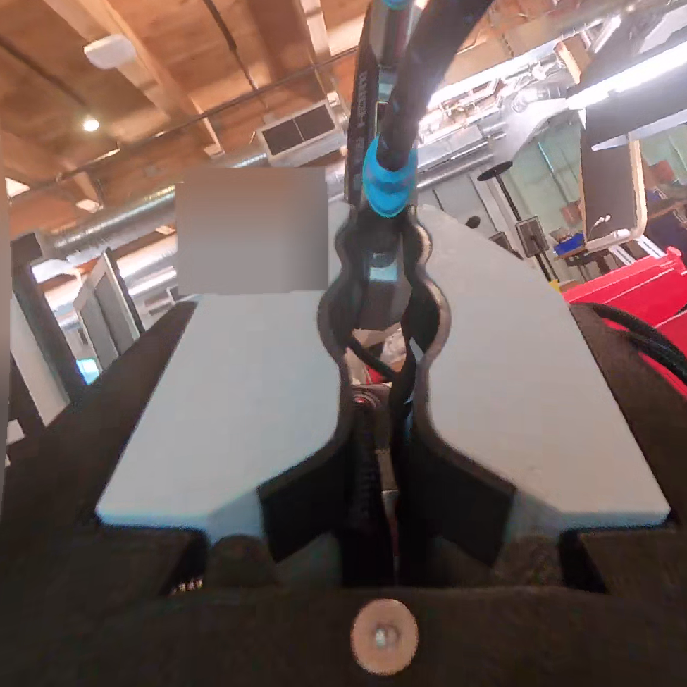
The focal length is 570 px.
(1) Find the depth of the surface at (29, 26). (in cm) Reply in plain English.
Solution: About 332.6 centimetres from the camera.
(2) How much farther than the surface at (118, 538) is the surface at (380, 484) from the camera (cm)? Reply in plain English.
Solution: The surface at (380, 484) sits 13.5 centimetres further back.
(3) Which is nearer in depth, the surface at (143, 604) or the surface at (229, 373)? Reply in plain English.
Solution: The surface at (143, 604) is in front.
(4) Tell me the distance from the viewpoint to the surface at (624, 322). (in cm) Reply in plain English.
Solution: 32.2 centimetres.
(5) Say the depth of the surface at (119, 510). (in cm) Reply in plain English.
Solution: The depth is 7.0 centimetres.
